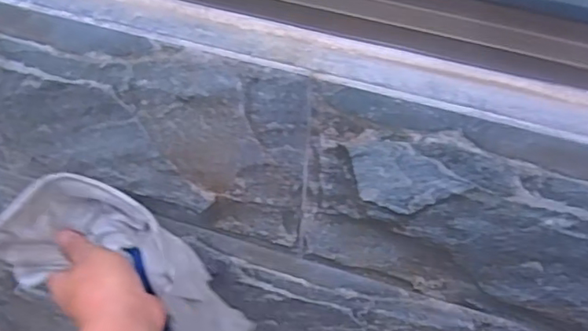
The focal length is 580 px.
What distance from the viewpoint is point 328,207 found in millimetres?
437

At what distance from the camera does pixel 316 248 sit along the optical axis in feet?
1.57

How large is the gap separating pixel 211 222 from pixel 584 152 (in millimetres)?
296

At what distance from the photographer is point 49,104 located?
454 millimetres

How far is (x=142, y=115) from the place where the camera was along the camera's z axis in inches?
17.03

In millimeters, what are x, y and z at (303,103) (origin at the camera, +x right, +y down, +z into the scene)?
(7, -41, 376)

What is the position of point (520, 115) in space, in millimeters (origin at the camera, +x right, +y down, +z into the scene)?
(137, -30, 339)

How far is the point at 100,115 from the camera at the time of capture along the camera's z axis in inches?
17.63

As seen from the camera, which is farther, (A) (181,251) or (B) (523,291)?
(A) (181,251)

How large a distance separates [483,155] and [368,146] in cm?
7.4

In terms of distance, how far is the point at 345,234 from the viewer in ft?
1.48

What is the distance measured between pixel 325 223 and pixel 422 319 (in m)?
0.13

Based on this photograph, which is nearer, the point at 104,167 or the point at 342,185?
the point at 342,185

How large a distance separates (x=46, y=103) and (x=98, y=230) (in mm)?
118

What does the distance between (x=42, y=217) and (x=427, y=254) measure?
31.5 centimetres

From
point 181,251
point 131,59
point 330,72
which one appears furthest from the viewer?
point 181,251

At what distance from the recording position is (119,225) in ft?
1.66

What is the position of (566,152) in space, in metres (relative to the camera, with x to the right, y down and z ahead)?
(0.160, -0.008, 0.331)

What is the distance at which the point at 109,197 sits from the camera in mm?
481

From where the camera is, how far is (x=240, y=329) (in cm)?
58.0

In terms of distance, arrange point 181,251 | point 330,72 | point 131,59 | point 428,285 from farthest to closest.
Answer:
point 181,251 → point 428,285 → point 131,59 → point 330,72

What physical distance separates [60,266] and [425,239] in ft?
0.96

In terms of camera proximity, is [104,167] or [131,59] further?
[104,167]
